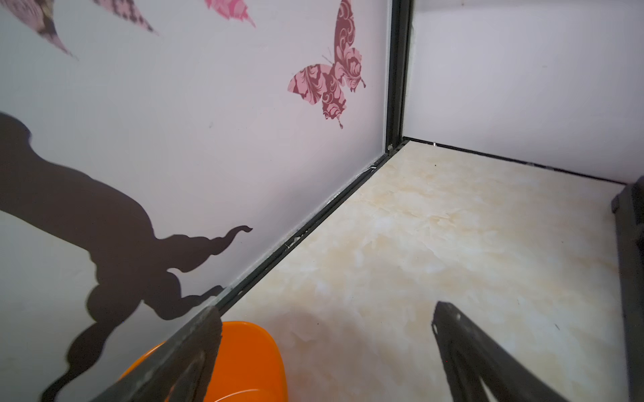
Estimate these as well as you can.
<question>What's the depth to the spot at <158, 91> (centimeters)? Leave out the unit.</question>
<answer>20.0</answer>
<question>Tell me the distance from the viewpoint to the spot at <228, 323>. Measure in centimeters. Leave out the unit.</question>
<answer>15.6</answer>
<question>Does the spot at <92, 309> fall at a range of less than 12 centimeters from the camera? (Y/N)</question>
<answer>N</answer>
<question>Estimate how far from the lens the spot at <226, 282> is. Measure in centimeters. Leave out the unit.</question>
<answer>32.3</answer>
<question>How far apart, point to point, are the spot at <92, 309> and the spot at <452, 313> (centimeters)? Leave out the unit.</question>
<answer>30.6</answer>
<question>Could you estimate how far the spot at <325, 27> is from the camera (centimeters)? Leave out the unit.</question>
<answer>31.4</answer>
